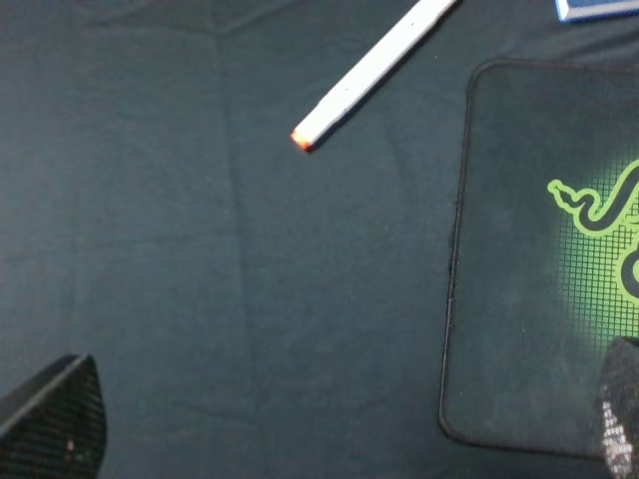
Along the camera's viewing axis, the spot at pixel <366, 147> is 396 mm out.
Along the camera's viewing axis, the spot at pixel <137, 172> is 404 mm out.
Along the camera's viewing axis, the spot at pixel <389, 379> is 377 mm out.
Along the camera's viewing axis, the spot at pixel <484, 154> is 390 mm out.
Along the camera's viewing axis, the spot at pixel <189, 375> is 385 mm out.
